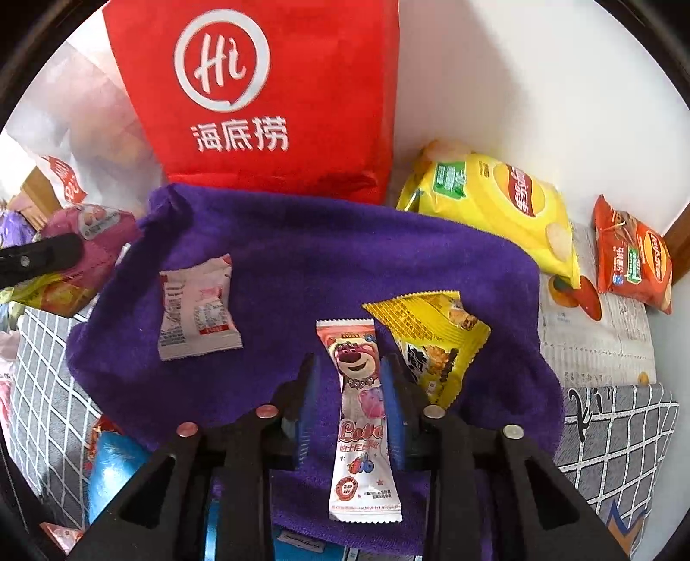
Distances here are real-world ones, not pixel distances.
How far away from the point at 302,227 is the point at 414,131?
6.24 inches

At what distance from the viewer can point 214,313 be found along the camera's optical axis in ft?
0.542

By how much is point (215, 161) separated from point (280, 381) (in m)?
0.190

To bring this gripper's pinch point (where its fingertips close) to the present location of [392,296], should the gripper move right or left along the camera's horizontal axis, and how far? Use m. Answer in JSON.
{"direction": "right", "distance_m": 0.028}

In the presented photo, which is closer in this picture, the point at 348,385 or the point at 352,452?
the point at 352,452

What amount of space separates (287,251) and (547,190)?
26.0cm

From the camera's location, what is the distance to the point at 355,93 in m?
0.122

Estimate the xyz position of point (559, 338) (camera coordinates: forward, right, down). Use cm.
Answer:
(17.2, 17.9, 3.8)

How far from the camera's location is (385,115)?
14.5cm

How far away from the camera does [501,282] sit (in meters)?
0.168

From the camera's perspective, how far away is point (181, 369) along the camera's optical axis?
6.27 inches

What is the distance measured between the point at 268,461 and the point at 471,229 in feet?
0.624

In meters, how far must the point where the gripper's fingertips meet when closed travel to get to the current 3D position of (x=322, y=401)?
0.041

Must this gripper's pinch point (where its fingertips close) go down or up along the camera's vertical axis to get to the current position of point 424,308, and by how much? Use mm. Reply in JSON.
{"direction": "up", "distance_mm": 29}

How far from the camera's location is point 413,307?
0.470ft

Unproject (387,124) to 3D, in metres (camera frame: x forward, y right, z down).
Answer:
(0.167, 0.028, -0.126)

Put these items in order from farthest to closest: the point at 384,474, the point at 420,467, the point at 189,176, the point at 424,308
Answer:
the point at 189,176 > the point at 424,308 > the point at 384,474 > the point at 420,467

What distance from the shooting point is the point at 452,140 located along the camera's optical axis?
9.04 inches

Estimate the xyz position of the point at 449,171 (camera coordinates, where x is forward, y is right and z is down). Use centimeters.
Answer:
(19.7, 8.4, -10.4)

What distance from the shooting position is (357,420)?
0.415ft

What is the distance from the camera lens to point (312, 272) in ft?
0.639

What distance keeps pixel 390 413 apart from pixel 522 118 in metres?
0.284

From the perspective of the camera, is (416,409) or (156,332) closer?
(416,409)

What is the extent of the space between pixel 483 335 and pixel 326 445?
4.18 inches

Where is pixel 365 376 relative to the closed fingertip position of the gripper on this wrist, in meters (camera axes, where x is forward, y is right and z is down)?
(0.010, 0.007, 0.008)

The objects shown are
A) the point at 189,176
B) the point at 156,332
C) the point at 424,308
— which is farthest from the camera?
the point at 189,176
